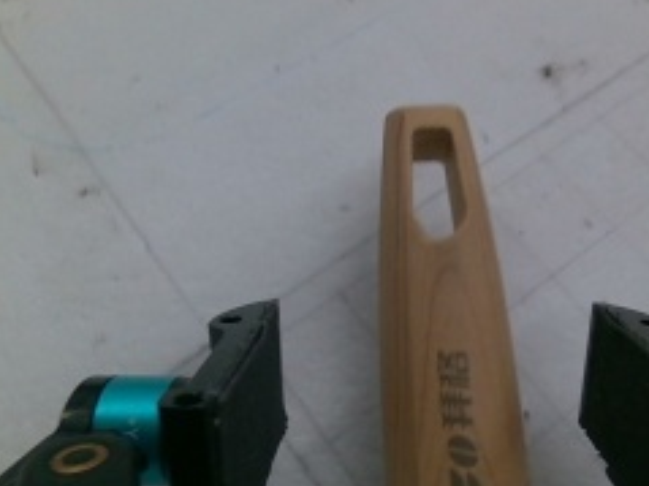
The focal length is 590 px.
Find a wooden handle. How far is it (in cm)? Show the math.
Position in the image: (454, 435)
Endpoints: (384, 381), (514, 370)
Span in the image = sqrt((514 - 384)^2 + (381 - 370)^2) = 130 px
Physical span ≈ 2.2 cm
Depth = focal length * physical span / span in the image = 590 * 2.2 / 130 = 10.0 cm
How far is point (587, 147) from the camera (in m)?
0.143
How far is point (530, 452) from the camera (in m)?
0.116
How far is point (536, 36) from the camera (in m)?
0.155
